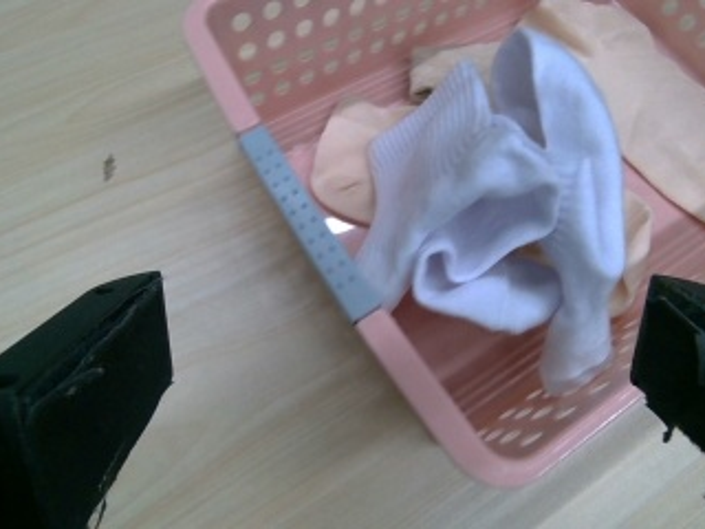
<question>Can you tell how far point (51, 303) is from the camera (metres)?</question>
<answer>0.230 metres</answer>
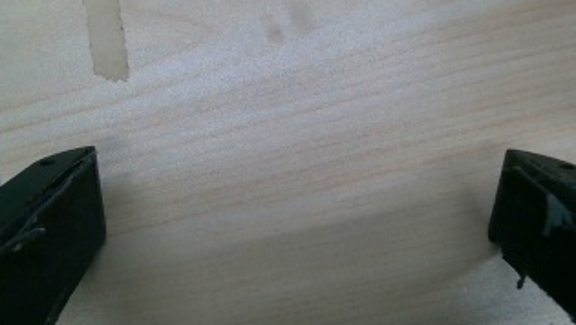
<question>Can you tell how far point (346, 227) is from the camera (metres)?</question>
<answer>0.100 metres</answer>
